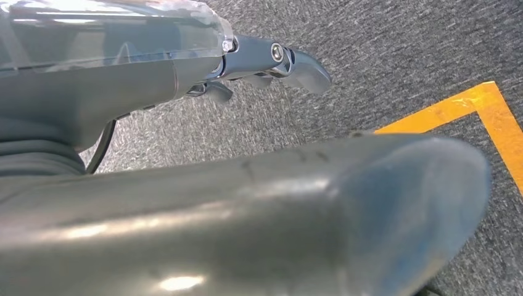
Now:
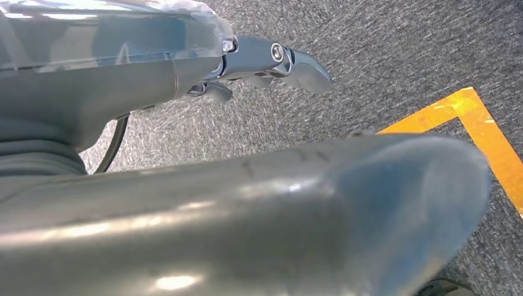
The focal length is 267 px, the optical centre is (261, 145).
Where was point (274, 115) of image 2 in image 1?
[282, 100]
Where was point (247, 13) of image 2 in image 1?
out of view
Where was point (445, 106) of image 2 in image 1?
[464, 100]
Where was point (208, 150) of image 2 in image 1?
[208, 134]
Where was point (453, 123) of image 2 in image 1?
[471, 117]
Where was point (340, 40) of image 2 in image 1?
[357, 25]
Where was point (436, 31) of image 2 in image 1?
[460, 21]
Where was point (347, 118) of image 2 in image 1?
[359, 108]
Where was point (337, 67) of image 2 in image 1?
[352, 53]
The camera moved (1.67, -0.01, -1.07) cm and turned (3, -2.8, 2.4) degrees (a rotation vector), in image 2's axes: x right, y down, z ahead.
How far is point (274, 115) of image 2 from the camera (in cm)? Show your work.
In image 1: (282, 100)
Lens distortion: small
Corrected for the turn = (282, 100) rotated by (-3, 2.8, -2.4) degrees = (293, 113)
Disparity in x = 293 - 274 = 19 px
Pixels from centre = 293 - 261 = 32 px
Depth = (focal length · move right - pixels from centre · move ahead) / disparity = (267 · 1.67 - 32 · (-1.07)) / 19 = (445.89 - (-34.24)) / 19 = 480.13 / 19 = 25.3 cm
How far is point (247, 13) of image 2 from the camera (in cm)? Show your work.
In image 1: out of view, so can't triangulate
Depth ≈ 28.1 cm
